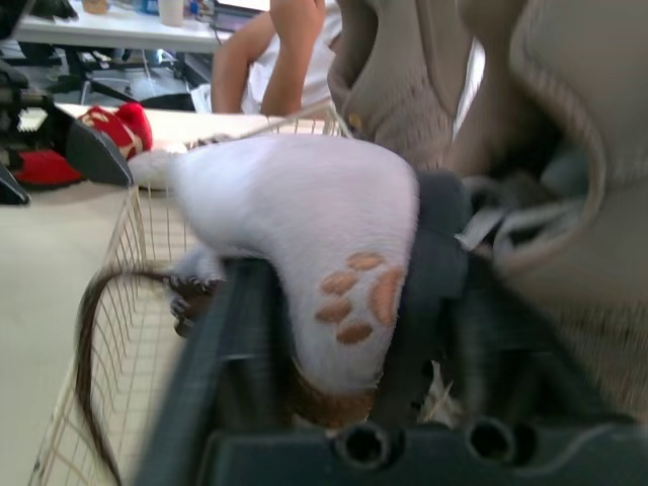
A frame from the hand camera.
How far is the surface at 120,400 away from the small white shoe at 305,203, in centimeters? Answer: 27.4 cm
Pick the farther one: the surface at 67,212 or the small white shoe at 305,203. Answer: The surface at 67,212
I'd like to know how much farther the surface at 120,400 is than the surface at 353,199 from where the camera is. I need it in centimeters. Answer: 20.5 cm
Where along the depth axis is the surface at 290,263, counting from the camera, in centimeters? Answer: 6.3 cm
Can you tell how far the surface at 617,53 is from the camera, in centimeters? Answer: 6.0 cm
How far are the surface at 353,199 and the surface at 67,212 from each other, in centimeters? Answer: 44.1 cm
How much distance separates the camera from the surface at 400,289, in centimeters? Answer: 6.3 cm
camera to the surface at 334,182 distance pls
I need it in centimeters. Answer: 6.5 cm
